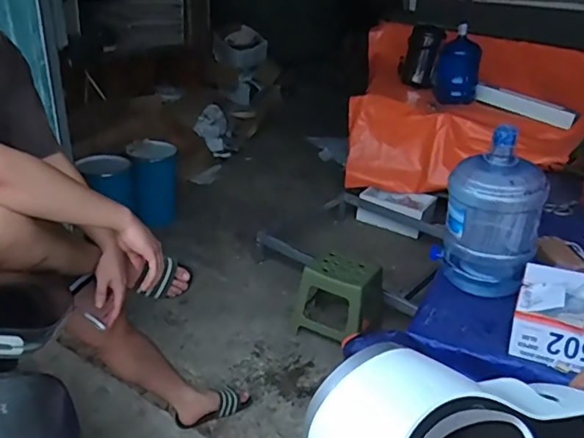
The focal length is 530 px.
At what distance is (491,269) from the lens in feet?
4.948

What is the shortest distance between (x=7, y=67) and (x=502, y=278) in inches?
53.80

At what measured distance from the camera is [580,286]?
1301mm

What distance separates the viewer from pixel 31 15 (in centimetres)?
154.0

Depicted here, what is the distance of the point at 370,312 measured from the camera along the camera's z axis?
7.286 feet

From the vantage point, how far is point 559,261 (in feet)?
5.266

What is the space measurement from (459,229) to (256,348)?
3.131 ft

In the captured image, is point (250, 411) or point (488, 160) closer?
point (488, 160)

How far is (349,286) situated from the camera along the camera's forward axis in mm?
2022

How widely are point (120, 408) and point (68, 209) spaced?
112.8cm

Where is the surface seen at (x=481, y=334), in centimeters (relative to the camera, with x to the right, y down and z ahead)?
(50.2, 30.7, 139.7)

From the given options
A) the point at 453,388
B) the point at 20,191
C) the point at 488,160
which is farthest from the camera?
the point at 488,160

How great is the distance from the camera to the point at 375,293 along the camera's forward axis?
2.205 metres

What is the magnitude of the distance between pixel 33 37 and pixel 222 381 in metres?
1.283

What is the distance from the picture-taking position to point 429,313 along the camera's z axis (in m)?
1.519

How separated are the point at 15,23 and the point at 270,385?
1423 millimetres

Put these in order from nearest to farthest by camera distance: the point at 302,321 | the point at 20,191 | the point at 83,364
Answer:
the point at 20,191
the point at 83,364
the point at 302,321

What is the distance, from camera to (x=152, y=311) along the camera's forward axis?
216.5 centimetres

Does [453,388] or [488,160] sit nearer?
[453,388]

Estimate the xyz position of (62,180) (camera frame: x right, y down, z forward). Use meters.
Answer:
(-0.389, -0.065, 0.892)

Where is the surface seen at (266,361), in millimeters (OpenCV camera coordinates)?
(-98, 543, 2014)

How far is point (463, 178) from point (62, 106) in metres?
1.231

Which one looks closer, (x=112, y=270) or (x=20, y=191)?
(x=20, y=191)
